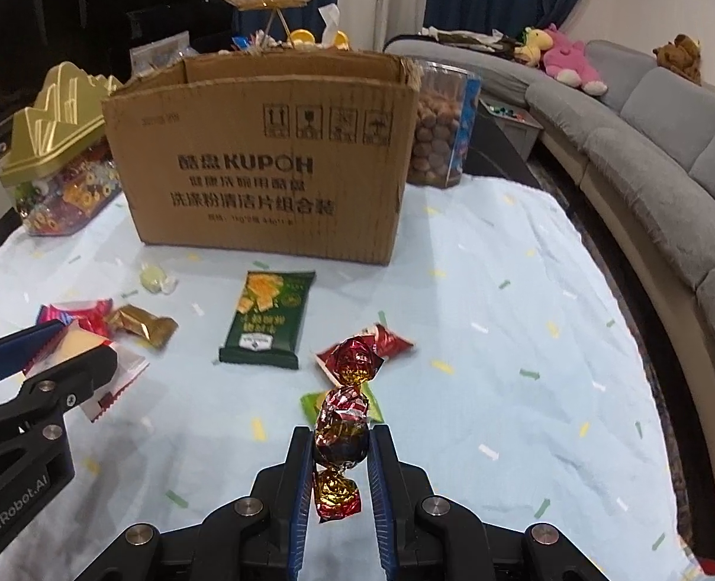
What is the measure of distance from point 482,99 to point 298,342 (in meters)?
1.86

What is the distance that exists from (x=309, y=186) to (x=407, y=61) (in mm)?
163

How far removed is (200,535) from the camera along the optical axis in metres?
0.06

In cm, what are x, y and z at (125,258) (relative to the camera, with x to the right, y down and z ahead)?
(-21.1, -3.6, 28.8)

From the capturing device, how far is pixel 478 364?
0.767 feet

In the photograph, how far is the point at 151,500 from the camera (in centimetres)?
15.0

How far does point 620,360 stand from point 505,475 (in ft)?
0.52

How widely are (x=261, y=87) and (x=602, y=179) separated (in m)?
1.18

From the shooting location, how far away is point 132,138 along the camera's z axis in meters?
0.22

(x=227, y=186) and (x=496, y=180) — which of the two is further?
(x=496, y=180)

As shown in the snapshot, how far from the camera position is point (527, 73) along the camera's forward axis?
1.54m

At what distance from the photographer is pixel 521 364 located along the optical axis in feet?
0.77

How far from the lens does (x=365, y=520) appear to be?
0.16 metres

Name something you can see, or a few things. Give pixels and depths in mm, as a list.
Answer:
- foil candy (341,429): 105 mm

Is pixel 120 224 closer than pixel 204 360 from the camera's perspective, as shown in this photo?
No

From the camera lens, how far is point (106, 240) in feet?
1.01

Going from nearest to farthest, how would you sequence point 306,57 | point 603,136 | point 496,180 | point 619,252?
point 306,57, point 496,180, point 603,136, point 619,252

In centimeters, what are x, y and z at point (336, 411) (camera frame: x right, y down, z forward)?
(-0.6, 3.7, 10.9)
